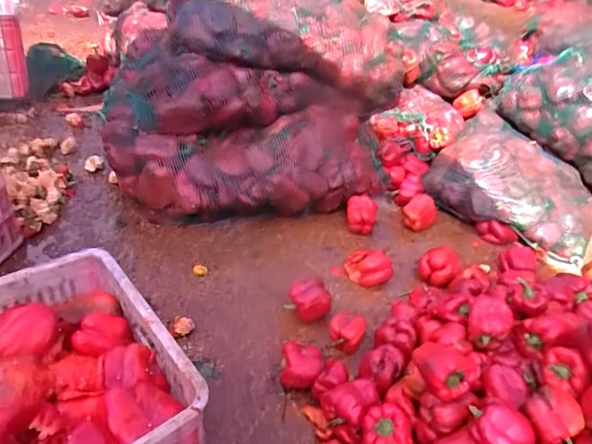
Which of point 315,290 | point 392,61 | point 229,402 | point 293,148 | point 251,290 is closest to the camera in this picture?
point 229,402

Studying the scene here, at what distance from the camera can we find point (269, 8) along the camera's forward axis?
4.707 ft

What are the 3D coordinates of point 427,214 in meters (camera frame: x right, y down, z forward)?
(0.393, -0.023, 1.450)

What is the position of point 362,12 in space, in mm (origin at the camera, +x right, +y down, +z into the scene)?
(224, -703, 1645)

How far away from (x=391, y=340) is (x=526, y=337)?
0.822 feet

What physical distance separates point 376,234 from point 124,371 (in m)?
0.890

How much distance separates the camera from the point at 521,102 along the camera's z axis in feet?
5.140

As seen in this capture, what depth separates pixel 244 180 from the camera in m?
1.296

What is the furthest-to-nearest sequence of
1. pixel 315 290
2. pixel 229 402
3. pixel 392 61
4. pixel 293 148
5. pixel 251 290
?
pixel 392 61, pixel 293 148, pixel 251 290, pixel 315 290, pixel 229 402

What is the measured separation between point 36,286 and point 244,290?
1.748ft

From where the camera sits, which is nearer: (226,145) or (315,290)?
(315,290)

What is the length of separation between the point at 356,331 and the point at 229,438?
33.3cm

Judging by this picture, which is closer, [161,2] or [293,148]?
[293,148]

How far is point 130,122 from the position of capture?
132.1 cm

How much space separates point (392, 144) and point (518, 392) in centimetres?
98.3

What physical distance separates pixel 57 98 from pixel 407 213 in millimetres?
1531

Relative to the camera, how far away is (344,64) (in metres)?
1.473

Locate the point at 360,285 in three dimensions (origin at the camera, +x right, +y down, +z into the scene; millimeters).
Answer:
(162, 160, 1218)

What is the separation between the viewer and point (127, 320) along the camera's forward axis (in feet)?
2.476

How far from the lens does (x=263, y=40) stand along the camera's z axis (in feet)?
4.503

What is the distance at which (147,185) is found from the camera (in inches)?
51.30

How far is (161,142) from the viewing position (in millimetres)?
1264

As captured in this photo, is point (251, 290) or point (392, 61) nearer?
point (251, 290)
